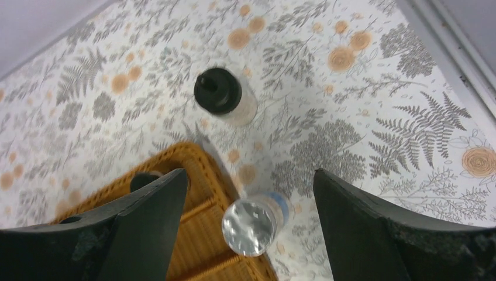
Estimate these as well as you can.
Along the tool axis, the floral cloth seen at column 362, row 114 sits beyond the tool tip by 7.9 inches.
To grasp the floral cloth seen at column 362, row 114, the jaws have to slide right.
Centering the tool tip on the wicker seen at column 203, row 260 calls for a sideways translation of 3.0 inches to the left.
Depth-wise, along the approach, the wicker seen at column 203, row 260 lies in front of the fingers by 1.5 inches.
